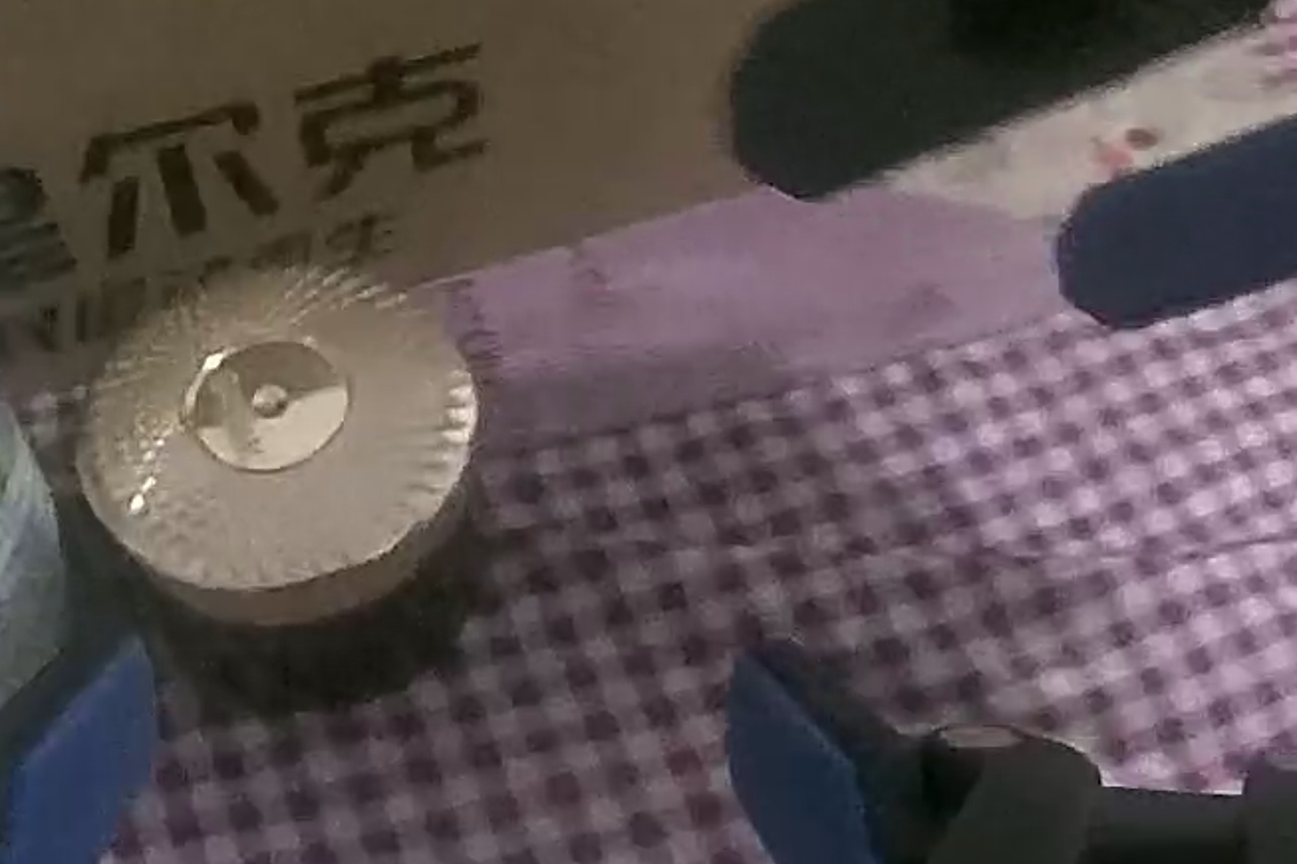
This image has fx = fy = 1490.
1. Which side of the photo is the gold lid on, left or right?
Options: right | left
left
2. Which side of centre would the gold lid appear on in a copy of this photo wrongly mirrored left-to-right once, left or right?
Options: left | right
right
